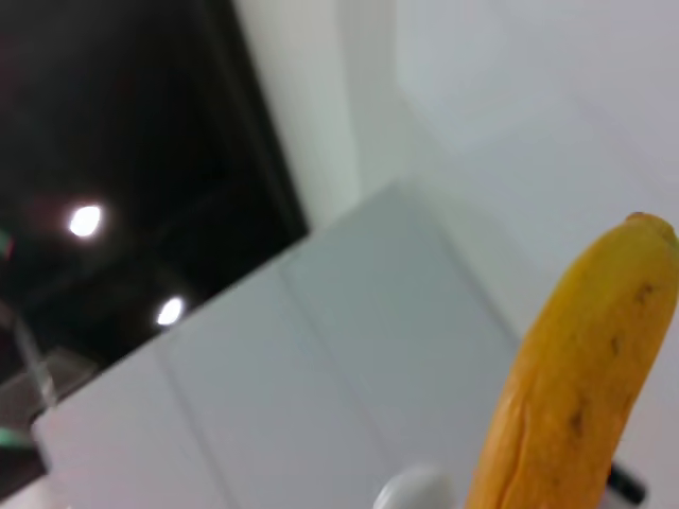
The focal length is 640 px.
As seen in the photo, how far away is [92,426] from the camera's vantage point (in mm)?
1429

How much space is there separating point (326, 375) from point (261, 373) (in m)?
0.14

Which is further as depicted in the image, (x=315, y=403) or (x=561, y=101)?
(x=315, y=403)

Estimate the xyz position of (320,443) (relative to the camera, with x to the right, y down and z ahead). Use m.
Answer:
(-0.054, 0.394, 1.354)

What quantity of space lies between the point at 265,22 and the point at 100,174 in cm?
225.5

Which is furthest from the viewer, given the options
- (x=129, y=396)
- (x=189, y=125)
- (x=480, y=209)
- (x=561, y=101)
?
(x=189, y=125)

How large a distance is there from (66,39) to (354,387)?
2589 mm

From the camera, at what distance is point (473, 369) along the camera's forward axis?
1.36 meters

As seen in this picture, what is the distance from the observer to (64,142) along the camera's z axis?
11.904 ft

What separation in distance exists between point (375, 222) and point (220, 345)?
45.1cm

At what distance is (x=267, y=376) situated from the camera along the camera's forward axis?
1.42 metres

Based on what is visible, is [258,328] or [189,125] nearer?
[258,328]

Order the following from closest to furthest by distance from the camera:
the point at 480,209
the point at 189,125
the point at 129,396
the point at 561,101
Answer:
the point at 561,101 < the point at 480,209 < the point at 129,396 < the point at 189,125

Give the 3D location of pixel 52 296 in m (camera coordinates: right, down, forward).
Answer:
(-1.968, 0.267, 4.337)

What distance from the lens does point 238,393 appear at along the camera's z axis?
1.41 meters

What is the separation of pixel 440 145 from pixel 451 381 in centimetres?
50.3

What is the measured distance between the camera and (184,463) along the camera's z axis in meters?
1.37

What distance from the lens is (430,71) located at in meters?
1.06

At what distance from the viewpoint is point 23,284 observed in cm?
436.2

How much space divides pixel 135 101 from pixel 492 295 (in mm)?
2711

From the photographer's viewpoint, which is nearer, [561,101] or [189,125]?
[561,101]

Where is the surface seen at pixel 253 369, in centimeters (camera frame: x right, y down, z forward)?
(-20.8, 25.1, 142.4)

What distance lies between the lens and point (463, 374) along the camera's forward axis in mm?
1365
